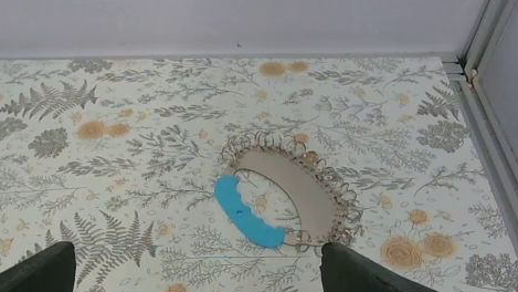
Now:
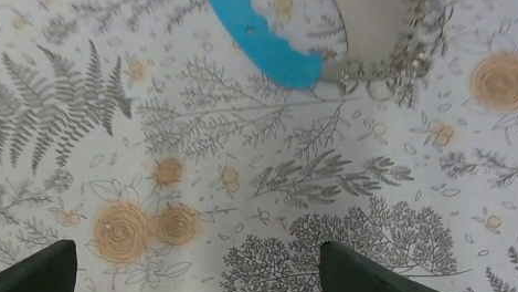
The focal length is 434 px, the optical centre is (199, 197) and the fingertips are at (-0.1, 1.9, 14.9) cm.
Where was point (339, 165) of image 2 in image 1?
out of view
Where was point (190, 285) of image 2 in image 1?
out of view
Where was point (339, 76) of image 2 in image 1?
[296, 240]
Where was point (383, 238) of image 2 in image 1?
out of view
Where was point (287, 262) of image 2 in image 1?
out of view
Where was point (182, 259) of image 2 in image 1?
out of view
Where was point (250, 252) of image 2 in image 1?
out of view
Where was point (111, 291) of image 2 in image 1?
out of view
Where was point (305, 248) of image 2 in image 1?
out of view
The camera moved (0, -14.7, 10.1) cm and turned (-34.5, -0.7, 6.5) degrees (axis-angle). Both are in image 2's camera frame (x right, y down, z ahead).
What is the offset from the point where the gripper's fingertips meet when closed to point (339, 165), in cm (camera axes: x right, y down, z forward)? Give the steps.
Match in image 1: out of view, so can't triangulate
Depth ≈ 29.6 cm
Right of the camera = (x - centre x) × depth / focal length = (339 - 199) × 29.6 / 434 = 9.5 cm
Down from the camera = (y - centre y) × depth / focal length = (165 - 197) × 29.6 / 434 = -2.2 cm
From the fingertips = (right, down, depth) - fingertips = (9.5, -2.2, 29.6) - (-0.1, 1.9, 14.9) = (9.6, -4.1, 14.7) cm
Between the fingers? no
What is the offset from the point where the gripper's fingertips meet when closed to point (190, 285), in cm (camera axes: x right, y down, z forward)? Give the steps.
Match in image 1: out of view, so can't triangulate
Depth ≈ 30.3 cm
Right of the camera = (x - centre x) × depth / focal length = (190 - 199) × 30.3 / 434 = -0.6 cm
Down from the camera = (y - centre y) × depth / focal length = (285 - 197) × 30.3 / 434 = 6.1 cm
From the fingertips = (right, down, depth) - fingertips = (-0.6, 6.1, 30.3) - (-0.1, 1.9, 14.9) = (-0.5, 4.2, 15.4) cm
Between the fingers? no
